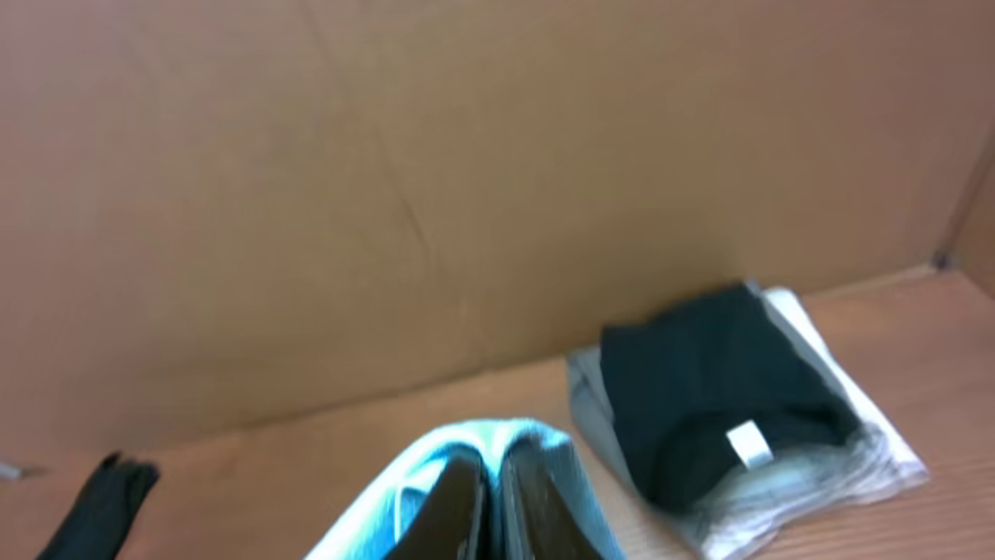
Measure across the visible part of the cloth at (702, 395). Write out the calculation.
Physical span ≈ 20.0 cm
Edge pixels: (616, 433), (796, 356)
Span in pixels = √((796 - 616)² + (433 - 356)²) = 196 px
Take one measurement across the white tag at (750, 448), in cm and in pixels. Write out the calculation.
Physical span ≈ 4.1 cm
Edge pixels: (739, 427), (760, 465)
Span in pixels = √((760 - 739)² + (465 - 427)²) = 43 px
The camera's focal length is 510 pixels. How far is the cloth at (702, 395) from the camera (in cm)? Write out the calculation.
Depth = focal length × physical span / span in pixels = 510 × 20.0 / 196 = 52.0 cm
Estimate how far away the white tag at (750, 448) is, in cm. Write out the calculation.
Depth = focal length × physical span / span in pixels = 510 × 4.1 / 43 = 48.6 cm
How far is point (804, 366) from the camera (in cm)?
50.5
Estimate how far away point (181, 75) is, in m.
0.446
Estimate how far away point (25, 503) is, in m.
0.875
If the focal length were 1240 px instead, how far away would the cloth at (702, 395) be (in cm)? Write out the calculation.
Depth = focal length × physical span / span in pixels = 1240 × 20.0 / 196 = 126.5 cm
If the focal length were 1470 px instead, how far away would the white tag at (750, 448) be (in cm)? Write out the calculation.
Depth = focal length × physical span / span in pixels = 1470 × 4.1 / 43 = 140.2 cm
